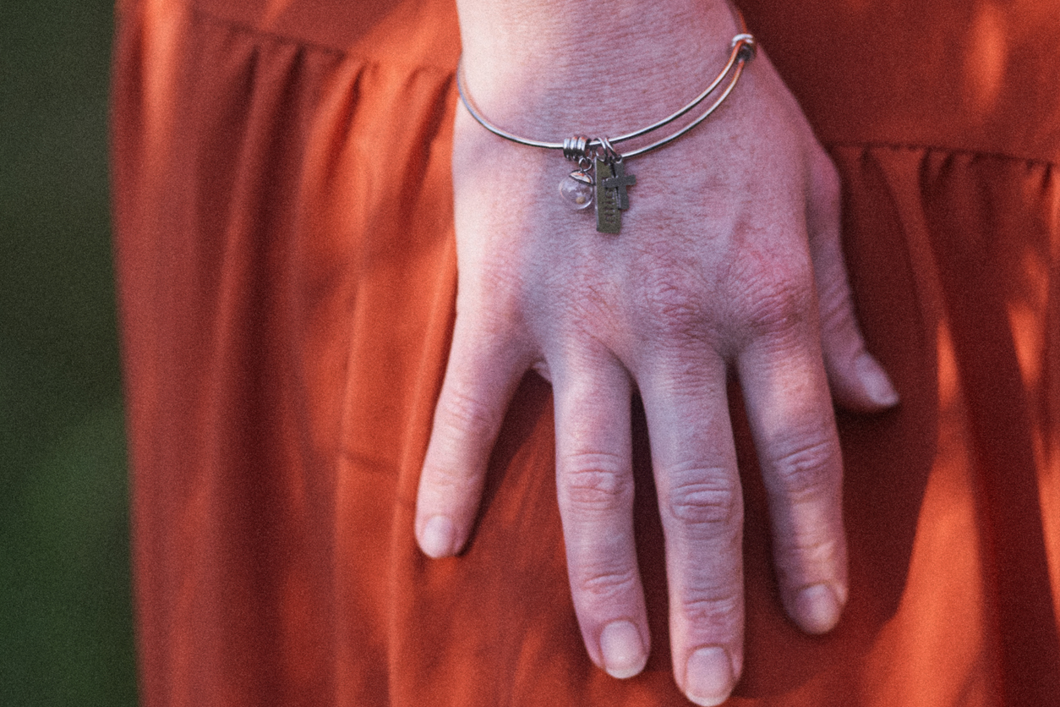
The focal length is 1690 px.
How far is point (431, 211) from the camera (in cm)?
45.6
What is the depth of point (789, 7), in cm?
44.8
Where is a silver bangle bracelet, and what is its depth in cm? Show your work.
Position in the image: (604, 154)
Endpoints: (505, 139), (756, 49)
Apparent size = √((756 - 505)² + (139 - 49)²) = 267 px
Actual size ≈ 6.5 cm
Distance from the camera = focal length × actual size / apparent size = 1690 × 6.5 / 267 = 41.1 cm
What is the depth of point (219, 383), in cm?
48.0
